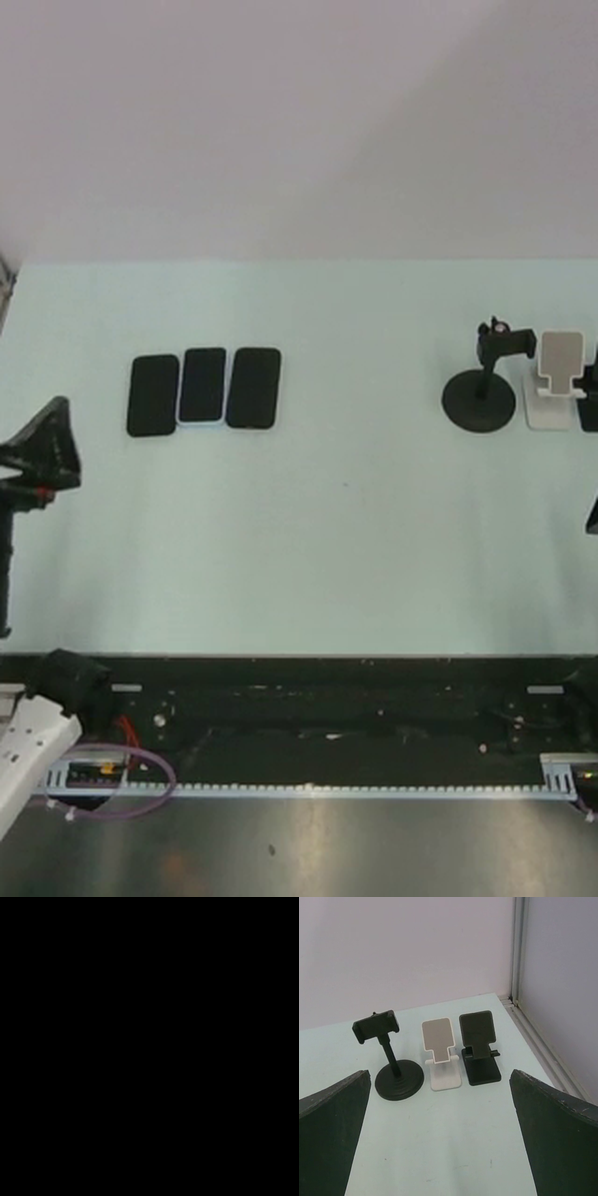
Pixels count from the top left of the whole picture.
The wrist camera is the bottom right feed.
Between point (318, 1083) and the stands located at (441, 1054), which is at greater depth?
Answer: point (318, 1083)
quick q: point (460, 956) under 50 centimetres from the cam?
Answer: nope
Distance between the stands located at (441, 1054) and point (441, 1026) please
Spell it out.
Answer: six centimetres
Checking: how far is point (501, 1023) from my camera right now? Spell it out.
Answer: sixty-seven centimetres
